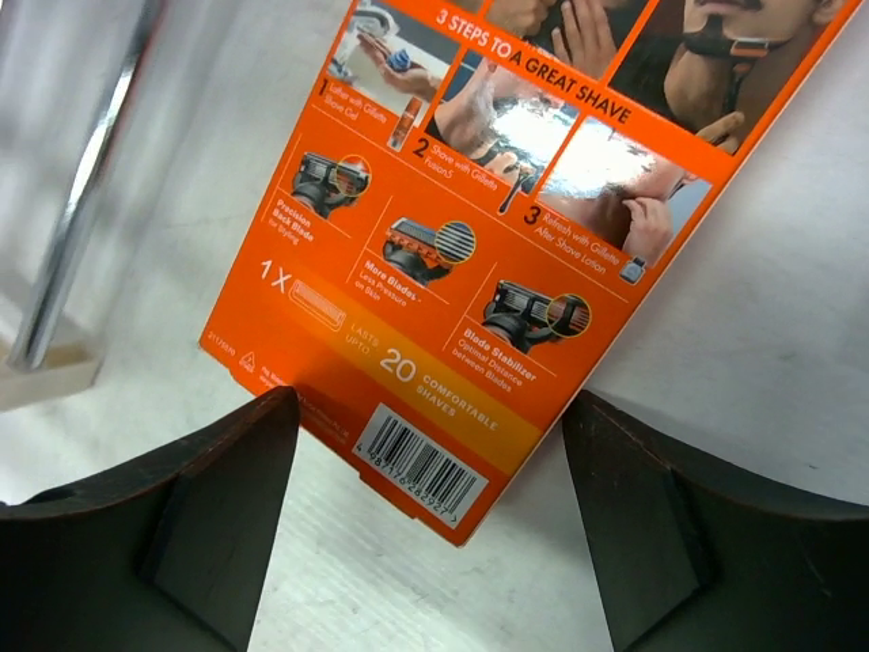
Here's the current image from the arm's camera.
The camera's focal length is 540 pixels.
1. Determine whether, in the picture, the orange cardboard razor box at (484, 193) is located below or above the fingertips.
above
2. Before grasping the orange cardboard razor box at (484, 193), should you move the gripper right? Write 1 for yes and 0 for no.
1
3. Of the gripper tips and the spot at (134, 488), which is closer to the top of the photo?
the gripper tips
